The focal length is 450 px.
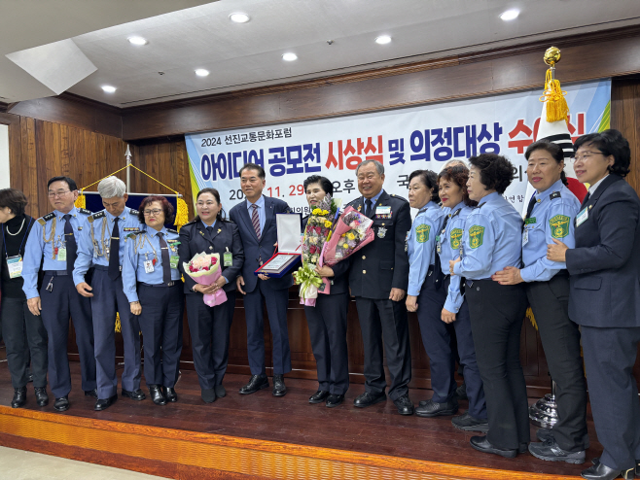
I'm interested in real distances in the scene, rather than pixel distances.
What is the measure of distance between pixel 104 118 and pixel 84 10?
330cm

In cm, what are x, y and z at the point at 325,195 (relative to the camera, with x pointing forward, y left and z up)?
(287, -3, 28)

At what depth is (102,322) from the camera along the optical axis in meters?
3.09

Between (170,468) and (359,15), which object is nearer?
(170,468)

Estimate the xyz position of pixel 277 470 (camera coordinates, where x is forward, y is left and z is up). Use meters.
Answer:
(2.32, 0.22, -1.20)

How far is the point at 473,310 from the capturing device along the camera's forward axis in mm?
2154

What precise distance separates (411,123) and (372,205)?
2161 mm

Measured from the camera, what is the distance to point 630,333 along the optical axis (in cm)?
183

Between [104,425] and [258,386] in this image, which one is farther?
[258,386]

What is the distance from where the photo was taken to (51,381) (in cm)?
311

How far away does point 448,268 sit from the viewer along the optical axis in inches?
99.3

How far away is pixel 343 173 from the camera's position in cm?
495

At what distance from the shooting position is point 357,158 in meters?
4.88

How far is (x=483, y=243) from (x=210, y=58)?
11.2ft

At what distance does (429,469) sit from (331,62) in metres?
3.83

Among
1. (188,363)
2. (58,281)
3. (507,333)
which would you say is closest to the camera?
(507,333)

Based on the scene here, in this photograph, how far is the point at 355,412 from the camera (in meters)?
2.76

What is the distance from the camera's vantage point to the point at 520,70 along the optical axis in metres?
4.20

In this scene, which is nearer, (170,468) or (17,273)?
(170,468)

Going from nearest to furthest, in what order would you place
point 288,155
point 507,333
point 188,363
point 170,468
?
point 507,333 < point 170,468 < point 188,363 < point 288,155

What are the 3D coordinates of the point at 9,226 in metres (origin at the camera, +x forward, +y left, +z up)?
(3.27, 2.28, 0.10)

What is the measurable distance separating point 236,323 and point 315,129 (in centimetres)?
245

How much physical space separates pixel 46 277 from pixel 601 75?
479 cm
